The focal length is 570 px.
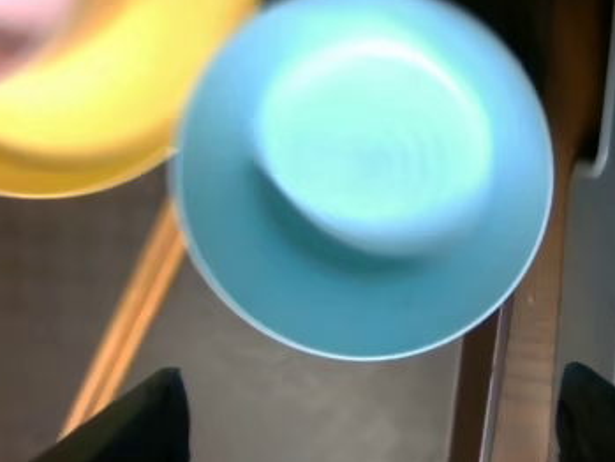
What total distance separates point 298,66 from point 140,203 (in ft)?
0.31

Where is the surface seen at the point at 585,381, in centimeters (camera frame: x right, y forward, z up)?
(4.2, 8.3, -2.3)

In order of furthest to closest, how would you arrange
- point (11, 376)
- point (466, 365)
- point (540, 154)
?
point (11, 376), point (466, 365), point (540, 154)

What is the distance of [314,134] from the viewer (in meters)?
0.21

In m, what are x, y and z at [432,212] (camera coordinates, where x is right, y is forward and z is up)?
(0.048, 0.215, 0.007)

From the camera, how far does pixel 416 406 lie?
0.798 feet

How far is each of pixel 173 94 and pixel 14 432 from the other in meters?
0.18

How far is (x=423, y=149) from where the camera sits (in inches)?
8.25

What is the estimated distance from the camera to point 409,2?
15.6 cm

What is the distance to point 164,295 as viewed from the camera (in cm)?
25.0

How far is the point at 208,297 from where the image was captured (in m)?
0.25

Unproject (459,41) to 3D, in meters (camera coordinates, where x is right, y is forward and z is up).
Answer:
(0.045, 0.165, 0.057)

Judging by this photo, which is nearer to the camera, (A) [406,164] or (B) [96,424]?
(B) [96,424]

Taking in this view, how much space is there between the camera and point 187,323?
0.25m

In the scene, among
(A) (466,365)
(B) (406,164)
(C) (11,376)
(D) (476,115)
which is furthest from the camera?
(C) (11,376)

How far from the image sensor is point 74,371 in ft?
0.88

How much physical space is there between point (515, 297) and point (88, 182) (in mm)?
174

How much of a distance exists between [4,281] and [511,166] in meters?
0.22

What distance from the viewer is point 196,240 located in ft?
0.62

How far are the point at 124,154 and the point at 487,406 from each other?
180mm

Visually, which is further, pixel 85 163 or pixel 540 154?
pixel 85 163

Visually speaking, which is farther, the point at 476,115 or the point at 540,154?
the point at 476,115

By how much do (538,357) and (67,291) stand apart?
0.659 ft
